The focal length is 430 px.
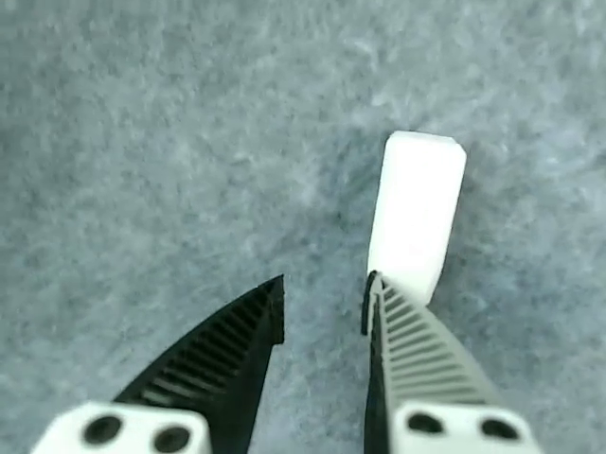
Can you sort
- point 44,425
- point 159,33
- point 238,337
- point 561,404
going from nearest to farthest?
point 238,337 → point 159,33 → point 561,404 → point 44,425

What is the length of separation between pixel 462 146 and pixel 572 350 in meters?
0.085

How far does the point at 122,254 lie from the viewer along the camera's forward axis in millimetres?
155

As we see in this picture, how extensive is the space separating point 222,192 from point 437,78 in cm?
7.7

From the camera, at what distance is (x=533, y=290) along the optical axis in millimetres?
147

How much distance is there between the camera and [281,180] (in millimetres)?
142

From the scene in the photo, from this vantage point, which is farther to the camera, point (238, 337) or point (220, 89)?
point (220, 89)

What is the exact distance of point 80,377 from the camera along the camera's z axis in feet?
0.567

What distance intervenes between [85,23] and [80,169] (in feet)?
0.154

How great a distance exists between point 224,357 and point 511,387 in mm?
118

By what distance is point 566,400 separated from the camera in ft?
0.520

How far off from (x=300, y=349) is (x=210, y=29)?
0.114 m

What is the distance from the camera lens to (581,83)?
0.416 ft

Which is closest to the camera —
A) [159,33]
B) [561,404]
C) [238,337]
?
[238,337]

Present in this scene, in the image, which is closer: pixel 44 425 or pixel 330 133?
pixel 330 133

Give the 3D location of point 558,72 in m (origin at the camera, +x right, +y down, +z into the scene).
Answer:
(0.076, -0.046, 0.127)

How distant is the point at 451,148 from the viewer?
0.117 m

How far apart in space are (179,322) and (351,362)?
6.7cm

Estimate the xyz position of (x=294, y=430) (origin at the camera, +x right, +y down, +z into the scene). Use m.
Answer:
(-0.003, 0.082, 0.173)

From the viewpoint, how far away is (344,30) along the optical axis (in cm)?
12.8

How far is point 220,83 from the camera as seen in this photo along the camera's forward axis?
5.33 inches

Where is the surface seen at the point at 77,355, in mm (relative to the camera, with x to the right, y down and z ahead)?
(-89, 51, 170)

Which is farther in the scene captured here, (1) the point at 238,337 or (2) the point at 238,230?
(2) the point at 238,230
